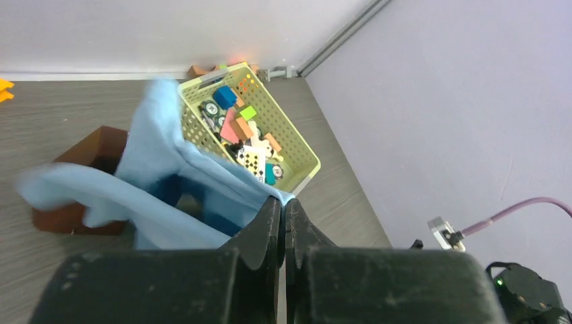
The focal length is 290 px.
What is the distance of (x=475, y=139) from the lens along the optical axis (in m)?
0.705

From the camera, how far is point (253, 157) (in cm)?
64.9

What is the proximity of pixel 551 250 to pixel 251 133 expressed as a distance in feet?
2.396

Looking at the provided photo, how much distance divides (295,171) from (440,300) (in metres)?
0.686

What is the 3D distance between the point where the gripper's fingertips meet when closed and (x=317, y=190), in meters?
0.627

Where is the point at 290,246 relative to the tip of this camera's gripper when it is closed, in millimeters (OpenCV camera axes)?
(4, 5, -69)

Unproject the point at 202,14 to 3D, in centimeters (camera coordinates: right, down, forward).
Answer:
(-14.7, -26.2, 51.2)

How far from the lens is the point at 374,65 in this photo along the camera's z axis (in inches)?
32.25

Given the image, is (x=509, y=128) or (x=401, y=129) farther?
(x=401, y=129)

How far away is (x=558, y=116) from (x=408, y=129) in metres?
0.305

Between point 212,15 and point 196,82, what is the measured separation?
4.83 inches

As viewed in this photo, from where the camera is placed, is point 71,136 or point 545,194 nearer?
point 71,136

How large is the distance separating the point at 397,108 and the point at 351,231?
0.361 metres

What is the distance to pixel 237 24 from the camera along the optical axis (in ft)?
1.922

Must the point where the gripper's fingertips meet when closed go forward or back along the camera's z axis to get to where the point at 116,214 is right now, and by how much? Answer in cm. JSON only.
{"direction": "forward", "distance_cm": 8.3}

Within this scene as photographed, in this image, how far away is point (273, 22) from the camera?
2.099 ft

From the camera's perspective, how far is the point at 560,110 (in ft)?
1.960

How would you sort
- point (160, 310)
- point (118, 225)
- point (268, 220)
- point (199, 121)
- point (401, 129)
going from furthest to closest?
point (401, 129) > point (199, 121) > point (118, 225) > point (268, 220) > point (160, 310)

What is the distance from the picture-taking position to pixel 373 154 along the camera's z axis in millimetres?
881

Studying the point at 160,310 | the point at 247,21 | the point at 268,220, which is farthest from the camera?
the point at 247,21

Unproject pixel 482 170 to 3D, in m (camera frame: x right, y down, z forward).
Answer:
(0.483, 0.019, 0.710)

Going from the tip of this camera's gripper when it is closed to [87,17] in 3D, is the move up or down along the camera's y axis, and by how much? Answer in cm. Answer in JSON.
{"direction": "up", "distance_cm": 22.4}

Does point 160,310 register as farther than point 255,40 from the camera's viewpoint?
No

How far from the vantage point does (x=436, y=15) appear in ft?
2.291

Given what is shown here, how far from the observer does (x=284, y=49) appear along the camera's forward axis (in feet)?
2.592

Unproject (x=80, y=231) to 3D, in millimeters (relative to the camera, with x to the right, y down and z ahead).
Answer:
(-282, 94, 397)

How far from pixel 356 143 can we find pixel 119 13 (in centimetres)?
68.8
